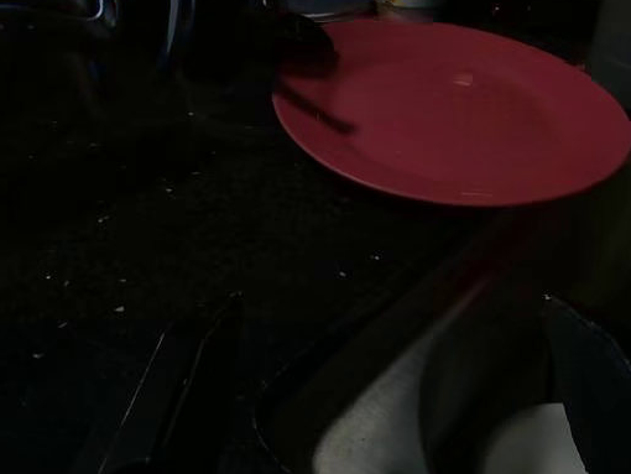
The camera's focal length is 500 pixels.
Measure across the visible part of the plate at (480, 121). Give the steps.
Physical size ≈ 20.7 cm
Edge pixels: (281, 81), (627, 151)
Apparent size = √((627 - 281)² + (151 - 81)²) = 353 px
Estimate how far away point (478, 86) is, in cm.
35.4
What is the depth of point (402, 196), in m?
0.244
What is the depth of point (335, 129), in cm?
30.1
